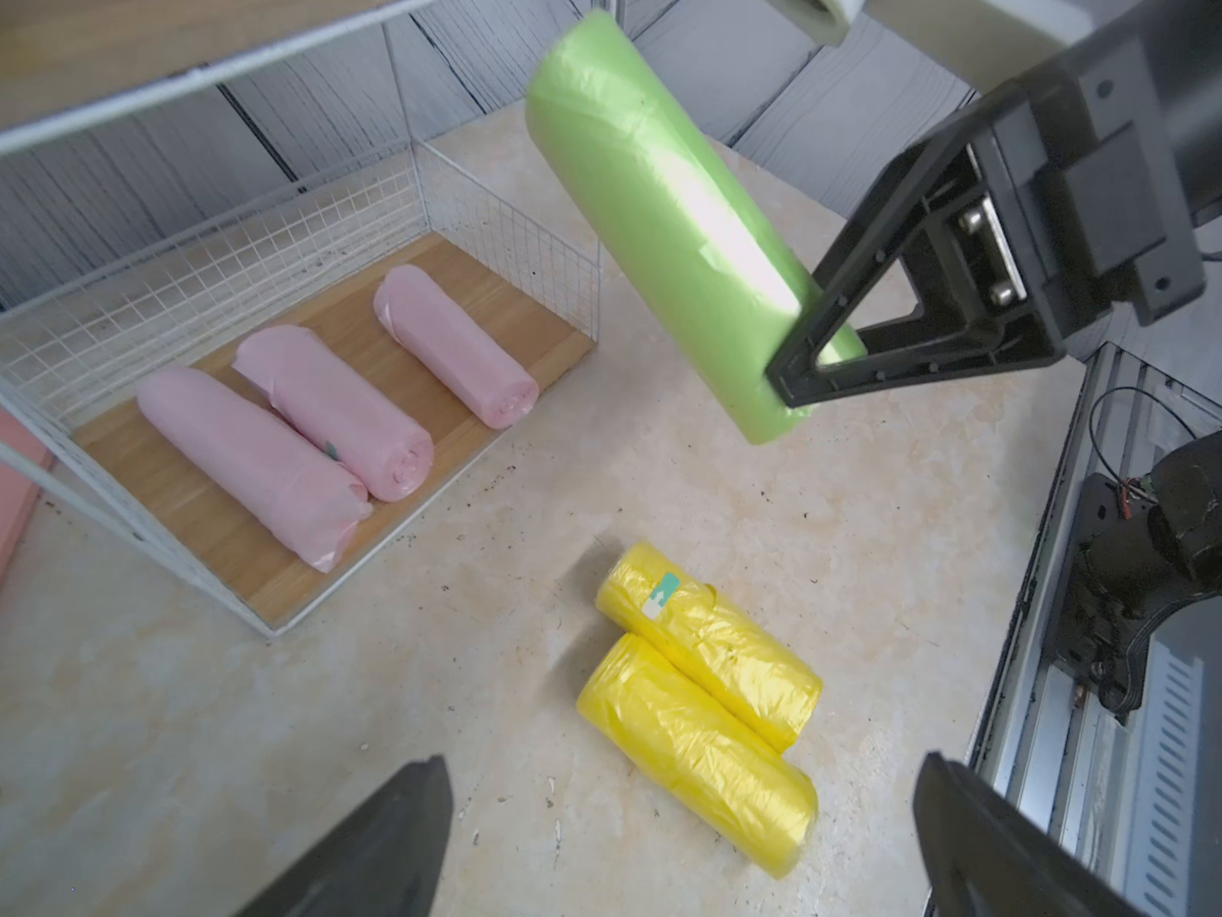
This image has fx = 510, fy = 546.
Pushing the green roll at pixel <719, 278> to the yellow roll at pixel <683, 740> moves it, in depth from the camera, farther
Looking at the image, the green roll at pixel <719, 278> is positioned relative to the yellow roll at pixel <683, 740> in this vertical direction: up.
